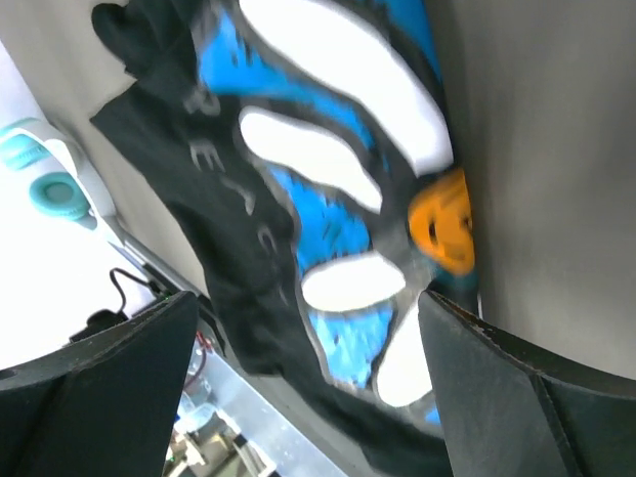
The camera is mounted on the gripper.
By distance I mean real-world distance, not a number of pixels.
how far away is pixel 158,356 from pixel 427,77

Around 0.11 metres, point to point.

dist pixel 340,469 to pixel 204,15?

0.48 metres or so.

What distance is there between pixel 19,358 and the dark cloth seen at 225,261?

It's about 0.73 metres.

